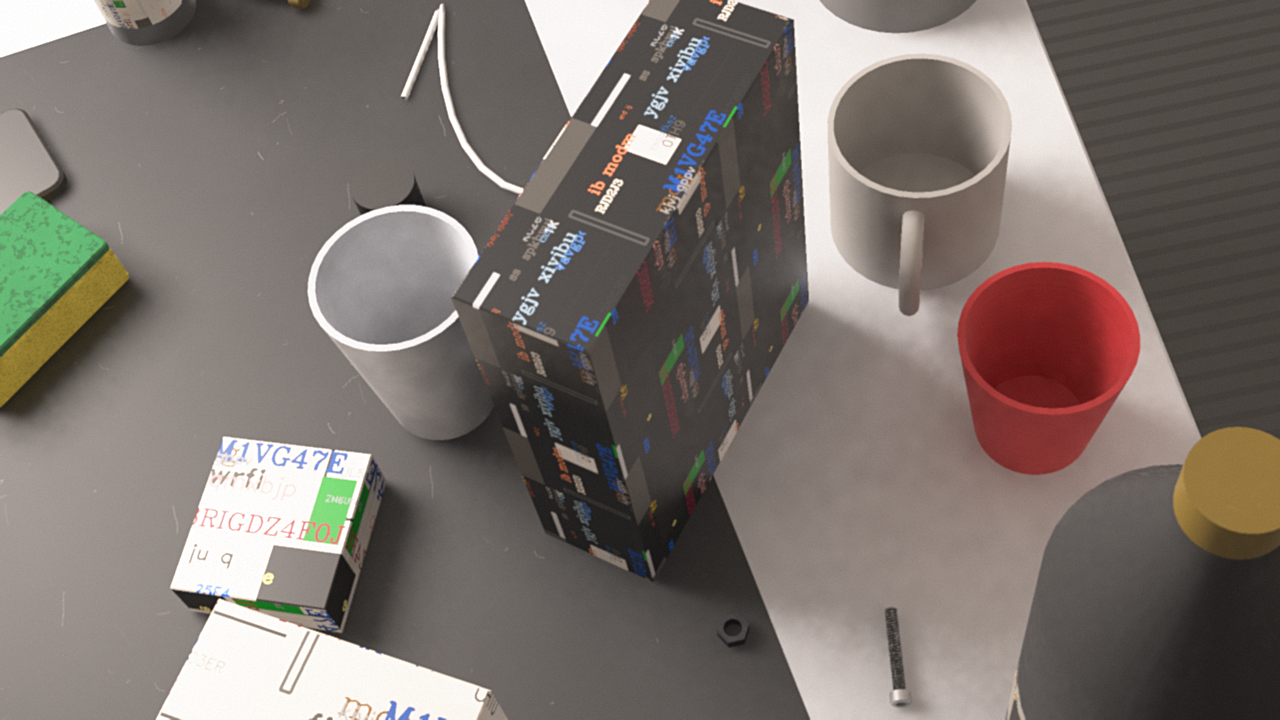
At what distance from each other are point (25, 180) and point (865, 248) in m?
0.468

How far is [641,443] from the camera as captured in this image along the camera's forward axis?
0.665m

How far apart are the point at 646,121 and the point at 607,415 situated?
114 mm

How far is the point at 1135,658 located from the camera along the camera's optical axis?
45.4cm

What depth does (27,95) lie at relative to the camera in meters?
0.957

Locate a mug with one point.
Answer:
[916,150]

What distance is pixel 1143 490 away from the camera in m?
0.461

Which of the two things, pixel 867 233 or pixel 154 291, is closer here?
pixel 867 233

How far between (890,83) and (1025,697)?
365mm

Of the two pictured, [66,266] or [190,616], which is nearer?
[190,616]

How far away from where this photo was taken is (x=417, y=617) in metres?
0.760

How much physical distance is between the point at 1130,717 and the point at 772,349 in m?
0.354

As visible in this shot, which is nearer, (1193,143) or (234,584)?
(234,584)

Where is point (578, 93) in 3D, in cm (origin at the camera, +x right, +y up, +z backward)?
(-3.4, 14.8, -90.9)

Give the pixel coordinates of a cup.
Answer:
(1044, 362)

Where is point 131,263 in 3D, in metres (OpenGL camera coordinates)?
(-0.275, 0.052, -0.885)

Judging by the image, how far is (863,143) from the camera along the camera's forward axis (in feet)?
2.747

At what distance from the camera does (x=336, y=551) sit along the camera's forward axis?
75.0cm

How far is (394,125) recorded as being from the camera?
0.913 metres
